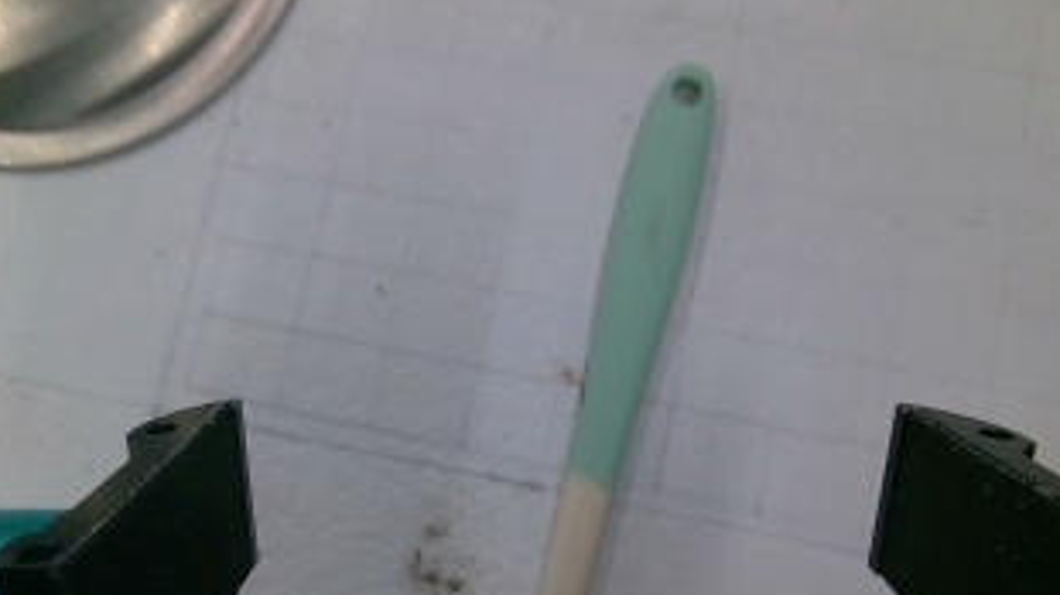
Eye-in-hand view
Is the breadth of the handle at (658, 206) smaller than 0.03 m? yes
The length of the handle at (658, 206) is what? In metres, please. Roughly is fine. 0.11 m
Tell me the distance from the camera to the handle at (658, 206). In metres, please. Roughly is fine. 0.18 m
